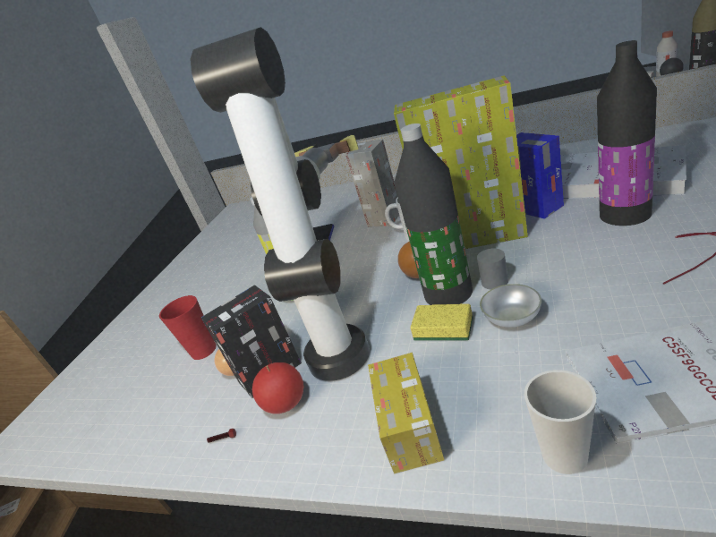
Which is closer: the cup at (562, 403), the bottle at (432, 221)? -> the cup
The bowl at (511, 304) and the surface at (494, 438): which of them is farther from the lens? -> the bowl at (511, 304)
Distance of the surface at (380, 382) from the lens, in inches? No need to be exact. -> ~24 in
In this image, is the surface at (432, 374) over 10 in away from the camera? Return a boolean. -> true
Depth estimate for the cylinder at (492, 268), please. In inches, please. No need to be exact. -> ~32 in
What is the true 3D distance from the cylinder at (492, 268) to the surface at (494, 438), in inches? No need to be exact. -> ~12 in
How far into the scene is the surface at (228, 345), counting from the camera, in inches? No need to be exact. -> ~28 in
